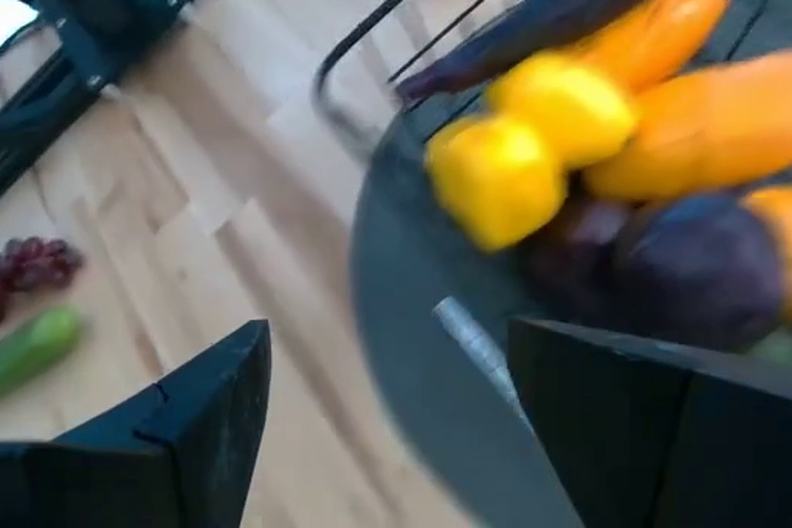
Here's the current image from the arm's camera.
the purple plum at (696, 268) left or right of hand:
right
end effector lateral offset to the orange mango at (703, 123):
right 15.4 cm
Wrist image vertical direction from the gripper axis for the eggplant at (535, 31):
up
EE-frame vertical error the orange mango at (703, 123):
up 3.2 cm
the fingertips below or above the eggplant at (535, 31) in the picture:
below
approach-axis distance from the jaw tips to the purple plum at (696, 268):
7.2 cm
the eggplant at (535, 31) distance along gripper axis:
17.6 cm
